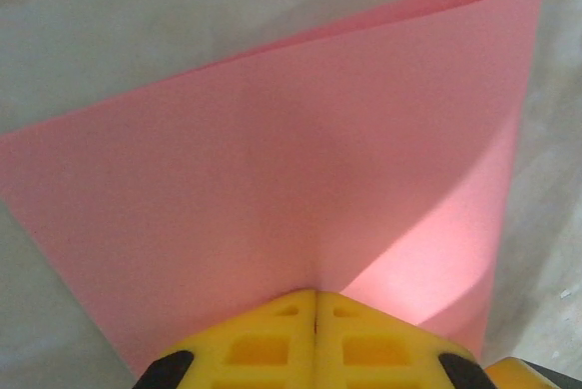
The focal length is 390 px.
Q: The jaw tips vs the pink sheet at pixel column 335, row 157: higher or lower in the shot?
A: lower
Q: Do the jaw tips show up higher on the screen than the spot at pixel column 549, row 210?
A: no
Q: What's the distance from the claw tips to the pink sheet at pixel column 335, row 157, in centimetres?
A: 4.0
